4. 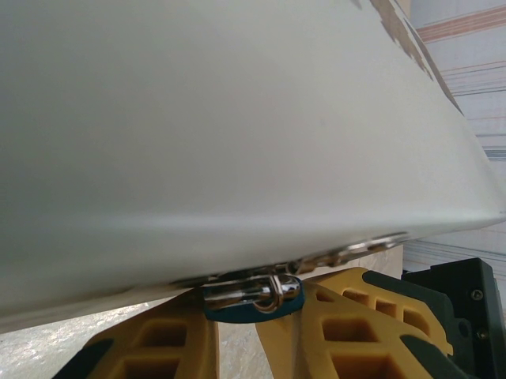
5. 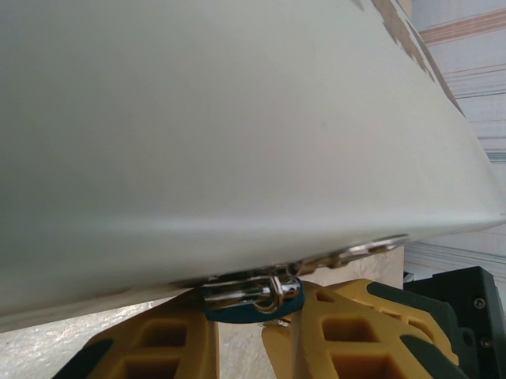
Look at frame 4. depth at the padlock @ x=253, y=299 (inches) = 2.7
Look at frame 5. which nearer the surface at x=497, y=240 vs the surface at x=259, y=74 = surface at x=259, y=74
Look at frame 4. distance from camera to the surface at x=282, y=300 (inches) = 2.8
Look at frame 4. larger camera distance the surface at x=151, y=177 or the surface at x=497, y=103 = surface at x=497, y=103
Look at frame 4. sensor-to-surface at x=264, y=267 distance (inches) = 2.8
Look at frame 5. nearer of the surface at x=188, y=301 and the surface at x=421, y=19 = surface at x=188, y=301
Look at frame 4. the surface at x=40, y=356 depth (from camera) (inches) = 5.9
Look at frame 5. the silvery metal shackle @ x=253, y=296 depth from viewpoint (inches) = 2.7
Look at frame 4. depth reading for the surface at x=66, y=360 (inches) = 6.3
